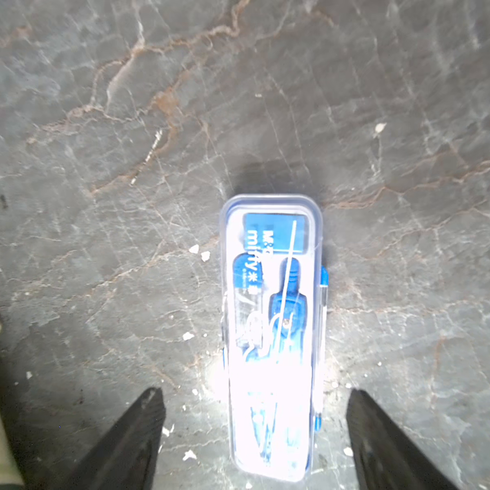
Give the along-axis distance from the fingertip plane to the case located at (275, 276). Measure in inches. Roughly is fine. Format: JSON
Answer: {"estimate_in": 2}
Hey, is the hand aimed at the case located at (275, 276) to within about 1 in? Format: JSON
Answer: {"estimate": true}
